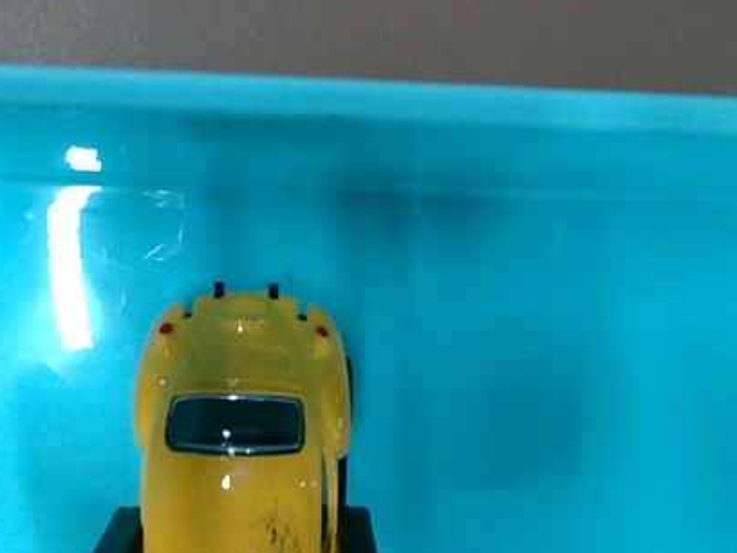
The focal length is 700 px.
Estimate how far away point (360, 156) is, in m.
0.118
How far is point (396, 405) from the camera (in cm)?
18.0
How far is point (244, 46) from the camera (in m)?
0.167
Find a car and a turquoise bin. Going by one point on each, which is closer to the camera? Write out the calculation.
Car: at (244, 376), depth ≈ 14.0 cm
Turquoise bin: at (589, 291), depth ≈ 18.0 cm
Comparison: 14.0 < 18.0
Answer: car
